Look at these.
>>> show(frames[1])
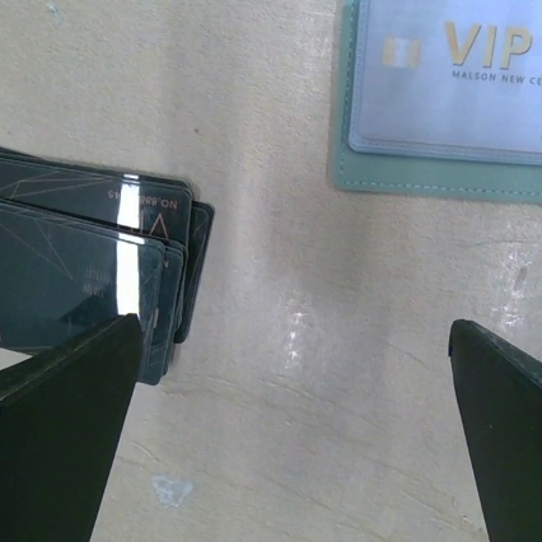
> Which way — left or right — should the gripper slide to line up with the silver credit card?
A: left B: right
B: right
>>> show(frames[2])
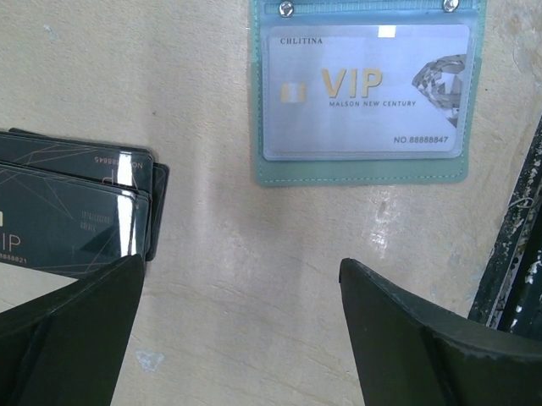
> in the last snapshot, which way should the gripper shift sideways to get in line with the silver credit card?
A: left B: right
B: right
